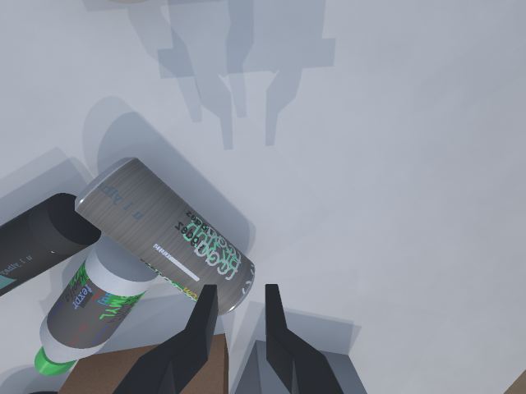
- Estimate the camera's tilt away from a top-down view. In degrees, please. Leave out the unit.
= 18
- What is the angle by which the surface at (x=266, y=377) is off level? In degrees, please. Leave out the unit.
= 90
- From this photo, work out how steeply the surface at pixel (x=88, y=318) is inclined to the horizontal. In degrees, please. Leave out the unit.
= 4
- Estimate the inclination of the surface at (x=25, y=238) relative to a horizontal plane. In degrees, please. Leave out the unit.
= 16
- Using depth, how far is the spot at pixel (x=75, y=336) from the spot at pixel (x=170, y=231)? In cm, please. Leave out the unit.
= 11
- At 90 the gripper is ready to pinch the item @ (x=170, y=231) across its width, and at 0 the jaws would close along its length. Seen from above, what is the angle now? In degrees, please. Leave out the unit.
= 48
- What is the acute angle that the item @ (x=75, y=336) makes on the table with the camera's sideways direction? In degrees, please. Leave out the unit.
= 51
